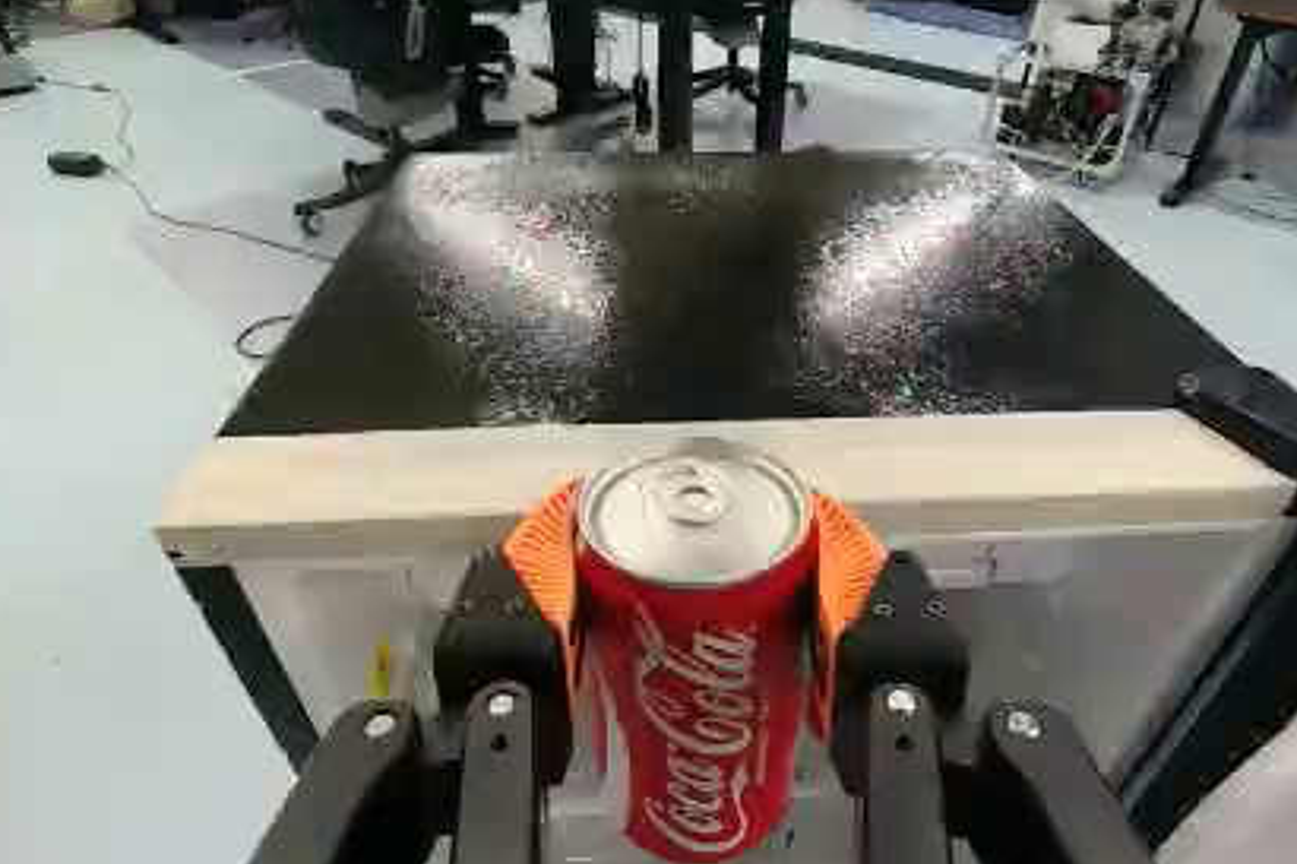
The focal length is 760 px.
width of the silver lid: 5.3 cm.
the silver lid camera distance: 17.4 cm.
